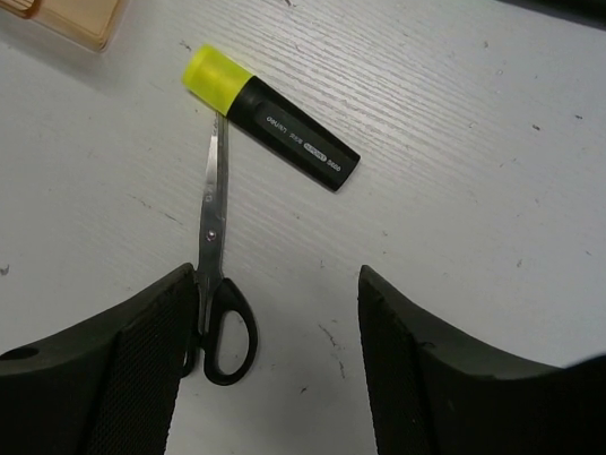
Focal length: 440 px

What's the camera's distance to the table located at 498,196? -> 243 mm
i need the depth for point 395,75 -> 241 mm
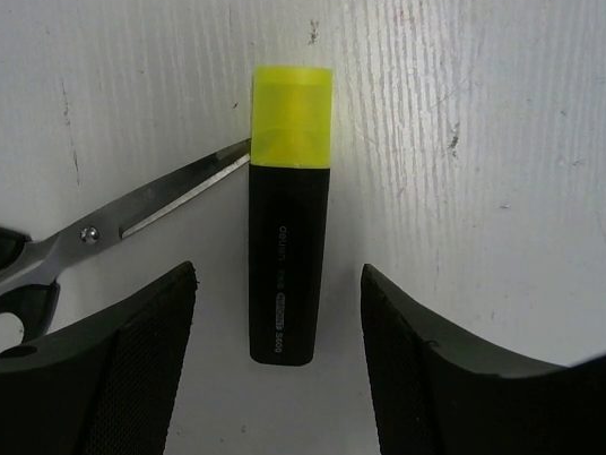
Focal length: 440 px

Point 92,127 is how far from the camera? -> 159 mm
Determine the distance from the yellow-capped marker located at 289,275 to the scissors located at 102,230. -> 73 mm
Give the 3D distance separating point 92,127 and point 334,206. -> 93 mm
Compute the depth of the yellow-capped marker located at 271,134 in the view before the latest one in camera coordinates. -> 237 mm
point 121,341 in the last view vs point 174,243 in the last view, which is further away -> Point 174,243 in the last view
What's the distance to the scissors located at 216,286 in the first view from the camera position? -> 256 mm
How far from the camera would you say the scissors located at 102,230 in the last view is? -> 164 mm
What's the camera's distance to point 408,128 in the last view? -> 157 mm
